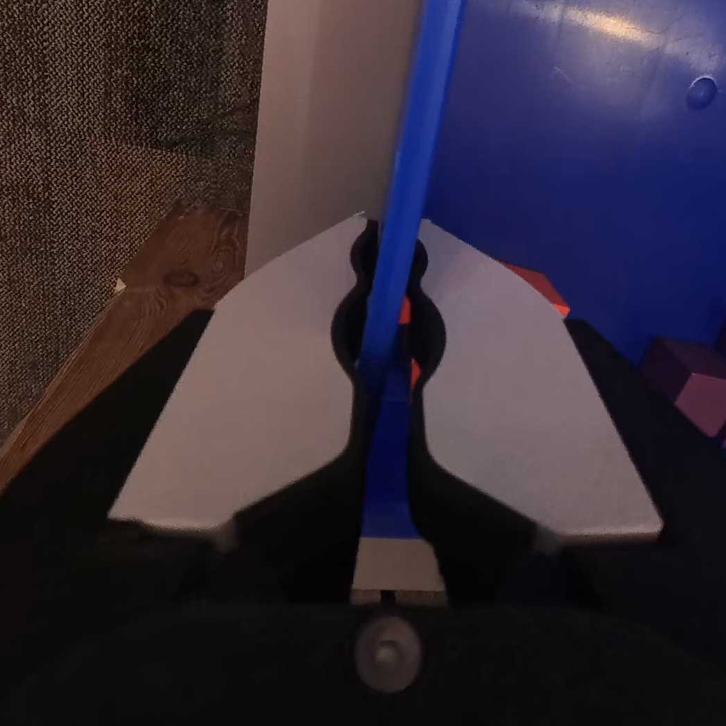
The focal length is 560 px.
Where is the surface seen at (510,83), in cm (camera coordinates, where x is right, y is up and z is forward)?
(4.5, 8.6, 15.6)

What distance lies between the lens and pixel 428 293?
9.9cm

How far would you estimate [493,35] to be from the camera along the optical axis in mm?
148

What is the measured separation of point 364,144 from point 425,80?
0.103 meters

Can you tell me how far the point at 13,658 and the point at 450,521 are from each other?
47mm

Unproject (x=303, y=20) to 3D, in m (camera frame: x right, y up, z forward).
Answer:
(-0.017, 0.099, 0.146)

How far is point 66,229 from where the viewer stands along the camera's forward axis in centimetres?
94.5

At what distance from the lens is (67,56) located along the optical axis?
0.786 meters

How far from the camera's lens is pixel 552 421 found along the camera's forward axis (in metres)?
0.078

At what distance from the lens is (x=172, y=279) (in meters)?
0.713

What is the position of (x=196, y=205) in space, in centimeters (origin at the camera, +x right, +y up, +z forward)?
(-27.6, 27.6, 93.0)

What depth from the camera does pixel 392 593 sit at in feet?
1.908

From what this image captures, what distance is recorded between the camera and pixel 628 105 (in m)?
0.161

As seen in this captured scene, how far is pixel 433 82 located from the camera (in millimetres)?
70
